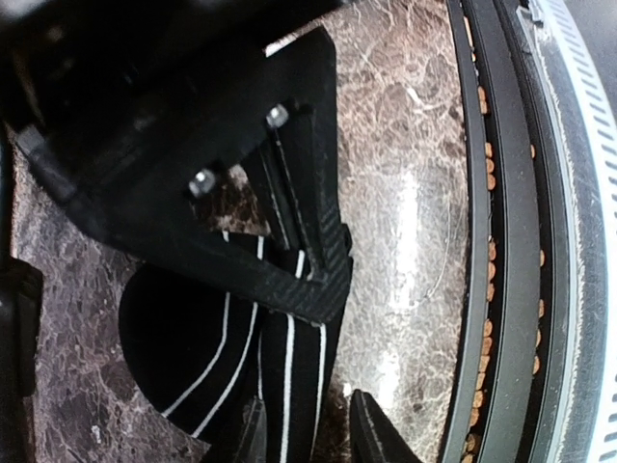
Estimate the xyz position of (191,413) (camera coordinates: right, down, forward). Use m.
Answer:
(-0.038, 0.063, 0.100)

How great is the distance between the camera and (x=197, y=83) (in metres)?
0.049

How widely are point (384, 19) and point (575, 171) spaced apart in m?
0.135

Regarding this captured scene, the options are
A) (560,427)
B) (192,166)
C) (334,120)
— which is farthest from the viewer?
(560,427)

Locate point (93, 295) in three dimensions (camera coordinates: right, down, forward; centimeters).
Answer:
(-8.7, 2.6, 11.8)

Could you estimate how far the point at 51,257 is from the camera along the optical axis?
0.122 metres

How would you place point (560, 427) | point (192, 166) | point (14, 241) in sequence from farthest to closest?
1. point (14, 241)
2. point (560, 427)
3. point (192, 166)

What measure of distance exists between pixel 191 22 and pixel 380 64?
137mm

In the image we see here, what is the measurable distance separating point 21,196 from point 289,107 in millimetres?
159

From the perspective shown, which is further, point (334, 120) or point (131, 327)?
point (131, 327)

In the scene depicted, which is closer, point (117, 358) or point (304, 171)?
point (304, 171)

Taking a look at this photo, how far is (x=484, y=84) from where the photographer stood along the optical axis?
0.493 ft

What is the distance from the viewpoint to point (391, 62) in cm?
15.0

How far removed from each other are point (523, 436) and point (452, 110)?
0.508 feet

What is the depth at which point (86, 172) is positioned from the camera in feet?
0.130

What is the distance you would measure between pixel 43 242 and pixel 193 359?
0.093m

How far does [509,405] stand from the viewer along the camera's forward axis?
106mm

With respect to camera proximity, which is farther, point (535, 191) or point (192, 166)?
point (535, 191)

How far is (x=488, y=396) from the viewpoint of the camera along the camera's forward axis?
4.31 inches

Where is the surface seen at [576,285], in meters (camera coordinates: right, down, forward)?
(0.128, 0.025, 0.116)

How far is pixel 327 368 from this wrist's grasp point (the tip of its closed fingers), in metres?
0.014

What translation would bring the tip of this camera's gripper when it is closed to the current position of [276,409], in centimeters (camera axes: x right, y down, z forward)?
(-1.0, 0.2, 0.1)

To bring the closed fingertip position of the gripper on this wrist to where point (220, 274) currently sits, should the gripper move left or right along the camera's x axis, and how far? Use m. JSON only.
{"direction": "left", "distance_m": 0.018}

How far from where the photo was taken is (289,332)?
0.312 feet

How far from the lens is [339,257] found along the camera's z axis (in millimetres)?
96

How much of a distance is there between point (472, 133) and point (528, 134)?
0.124 feet

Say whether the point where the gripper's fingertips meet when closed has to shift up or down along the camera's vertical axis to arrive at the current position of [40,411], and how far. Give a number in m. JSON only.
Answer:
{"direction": "down", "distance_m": 0.029}
